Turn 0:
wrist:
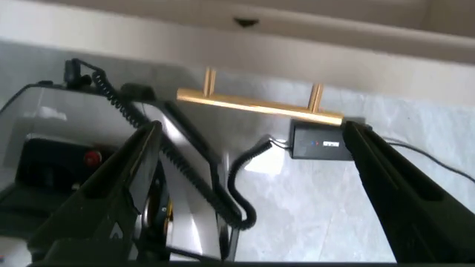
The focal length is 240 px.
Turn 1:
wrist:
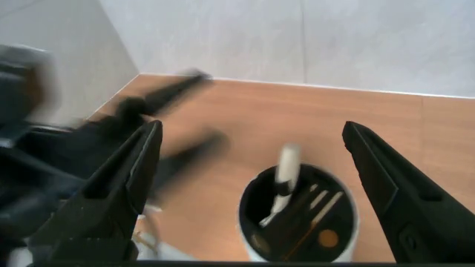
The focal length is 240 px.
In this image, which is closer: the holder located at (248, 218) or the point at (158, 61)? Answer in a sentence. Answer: The holder located at (248, 218) is nearer.
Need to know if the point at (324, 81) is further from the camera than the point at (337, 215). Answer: yes
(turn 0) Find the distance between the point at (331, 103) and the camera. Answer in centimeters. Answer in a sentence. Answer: That's 64.4 cm.
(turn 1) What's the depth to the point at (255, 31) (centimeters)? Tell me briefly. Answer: 72.3 cm.
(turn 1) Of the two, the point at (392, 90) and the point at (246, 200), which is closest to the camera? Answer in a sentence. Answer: The closer one is the point at (246, 200).
